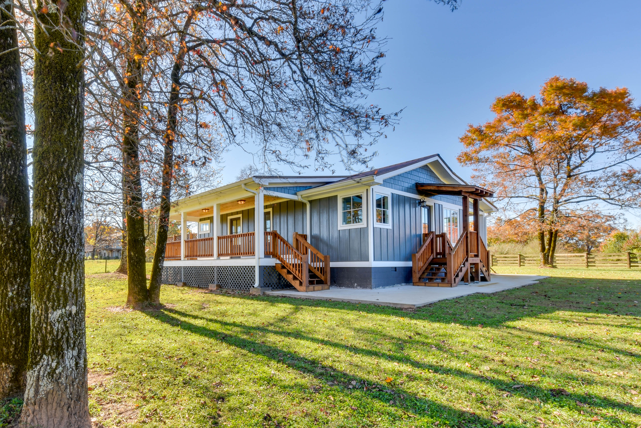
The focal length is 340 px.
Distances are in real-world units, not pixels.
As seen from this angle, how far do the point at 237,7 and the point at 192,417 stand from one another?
4.71m

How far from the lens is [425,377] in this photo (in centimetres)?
345

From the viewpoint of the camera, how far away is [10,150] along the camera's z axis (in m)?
2.94

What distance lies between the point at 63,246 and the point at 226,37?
4796mm

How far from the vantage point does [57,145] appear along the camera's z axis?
2.50 metres

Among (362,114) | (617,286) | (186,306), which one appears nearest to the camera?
(362,114)

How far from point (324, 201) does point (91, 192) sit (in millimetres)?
7381

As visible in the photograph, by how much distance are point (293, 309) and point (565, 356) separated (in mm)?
4756

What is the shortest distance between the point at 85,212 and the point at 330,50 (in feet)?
24.4

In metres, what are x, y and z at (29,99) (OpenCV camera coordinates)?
(-4.50, -1.76, 5.28)

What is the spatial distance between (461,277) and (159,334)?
9519 mm

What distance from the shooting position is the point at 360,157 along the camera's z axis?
5.24 meters

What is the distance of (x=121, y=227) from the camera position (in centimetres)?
1328

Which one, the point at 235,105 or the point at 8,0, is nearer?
the point at 8,0

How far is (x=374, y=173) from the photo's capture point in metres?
10.3

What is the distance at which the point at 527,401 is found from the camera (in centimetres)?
294

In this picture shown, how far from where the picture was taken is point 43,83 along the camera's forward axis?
2545mm

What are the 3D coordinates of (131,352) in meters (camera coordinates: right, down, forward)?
(-2.50, 1.83, 4.54)

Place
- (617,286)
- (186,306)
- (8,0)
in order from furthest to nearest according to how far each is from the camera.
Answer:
(617,286), (186,306), (8,0)

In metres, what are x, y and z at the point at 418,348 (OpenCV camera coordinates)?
(1.26, 1.72, 4.40)

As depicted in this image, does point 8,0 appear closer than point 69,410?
No

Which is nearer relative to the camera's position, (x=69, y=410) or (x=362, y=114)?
(x=69, y=410)

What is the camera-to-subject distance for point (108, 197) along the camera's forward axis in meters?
6.27
